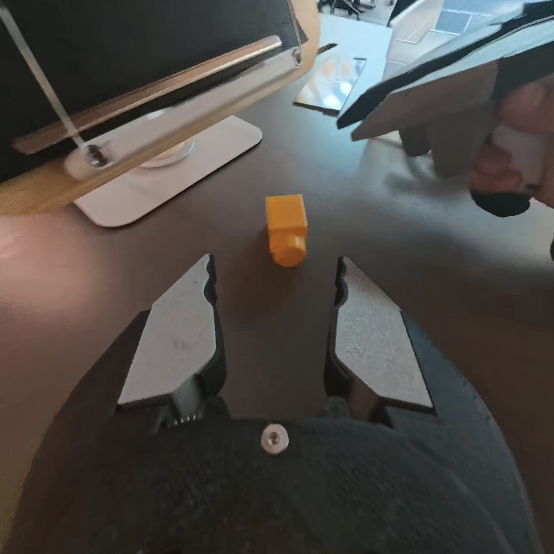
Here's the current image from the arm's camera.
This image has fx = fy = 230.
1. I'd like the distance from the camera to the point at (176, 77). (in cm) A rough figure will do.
about 16 cm
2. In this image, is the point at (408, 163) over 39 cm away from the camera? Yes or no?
no
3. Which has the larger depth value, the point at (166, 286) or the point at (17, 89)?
the point at (166, 286)
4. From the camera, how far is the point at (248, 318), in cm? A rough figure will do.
about 18 cm
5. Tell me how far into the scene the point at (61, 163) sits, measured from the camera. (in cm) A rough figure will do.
about 14 cm
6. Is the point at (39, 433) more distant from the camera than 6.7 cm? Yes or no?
yes
